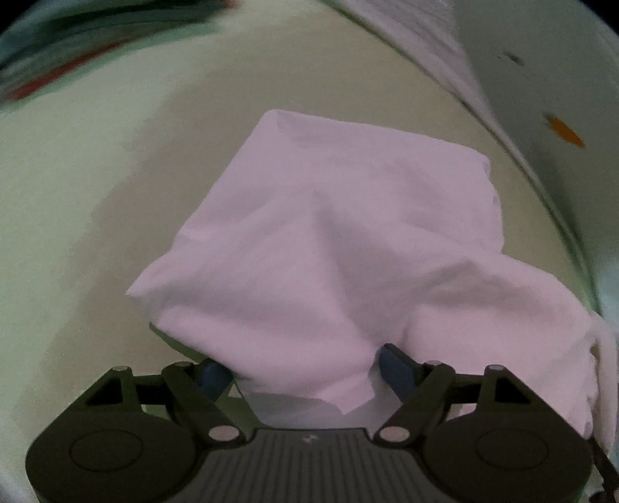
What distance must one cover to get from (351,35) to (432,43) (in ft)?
0.392

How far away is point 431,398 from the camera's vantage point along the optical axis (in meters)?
0.075

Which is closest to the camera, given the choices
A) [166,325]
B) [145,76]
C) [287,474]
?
[287,474]

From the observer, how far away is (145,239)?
15.1 centimetres

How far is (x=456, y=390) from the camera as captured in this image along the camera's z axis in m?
0.087

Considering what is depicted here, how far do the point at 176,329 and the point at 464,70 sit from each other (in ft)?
1.503

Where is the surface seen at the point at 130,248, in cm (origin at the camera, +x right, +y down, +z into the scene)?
(-10.5, -1.8, 14.7)

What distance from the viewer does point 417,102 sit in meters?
0.273

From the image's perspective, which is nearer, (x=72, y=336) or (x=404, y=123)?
(x=72, y=336)

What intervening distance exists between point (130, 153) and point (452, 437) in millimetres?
220

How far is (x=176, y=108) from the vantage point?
17.3 centimetres

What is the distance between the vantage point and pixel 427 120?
270 millimetres

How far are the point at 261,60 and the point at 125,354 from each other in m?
0.258

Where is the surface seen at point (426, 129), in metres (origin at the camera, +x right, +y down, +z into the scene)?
(0.122, -0.159, 0.264)

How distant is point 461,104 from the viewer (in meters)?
0.316

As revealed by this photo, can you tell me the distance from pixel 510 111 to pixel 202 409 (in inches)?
19.12

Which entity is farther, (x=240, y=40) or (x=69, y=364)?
(x=240, y=40)

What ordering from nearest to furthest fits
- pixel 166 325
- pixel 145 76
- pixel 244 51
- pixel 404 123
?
pixel 166 325
pixel 145 76
pixel 244 51
pixel 404 123

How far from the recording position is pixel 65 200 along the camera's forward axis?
135mm

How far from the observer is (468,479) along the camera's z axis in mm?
41

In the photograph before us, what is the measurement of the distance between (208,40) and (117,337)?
10.51 inches

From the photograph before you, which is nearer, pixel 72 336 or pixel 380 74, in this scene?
pixel 72 336

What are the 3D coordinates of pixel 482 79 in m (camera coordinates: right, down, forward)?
(0.245, -0.288, 0.293)
